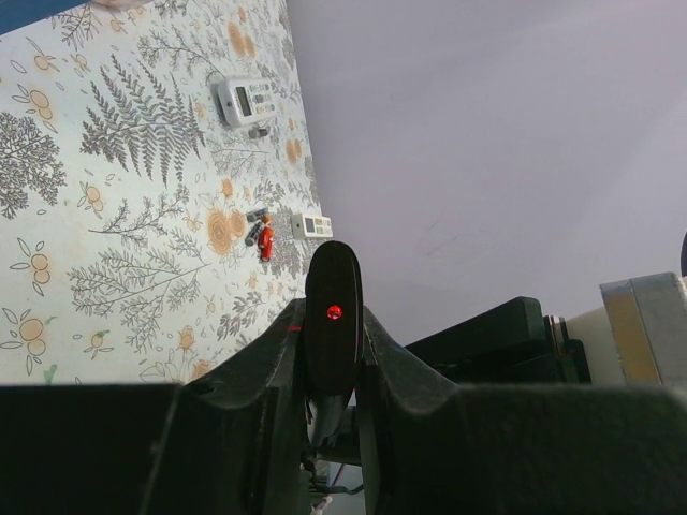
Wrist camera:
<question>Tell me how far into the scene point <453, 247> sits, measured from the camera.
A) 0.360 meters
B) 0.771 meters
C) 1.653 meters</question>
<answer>B</answer>
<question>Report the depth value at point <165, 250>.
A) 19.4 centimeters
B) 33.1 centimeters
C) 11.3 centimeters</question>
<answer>B</answer>
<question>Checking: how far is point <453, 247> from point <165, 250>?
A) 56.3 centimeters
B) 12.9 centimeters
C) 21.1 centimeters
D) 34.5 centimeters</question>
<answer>A</answer>
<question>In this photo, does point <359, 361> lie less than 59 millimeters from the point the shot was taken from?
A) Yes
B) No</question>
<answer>B</answer>
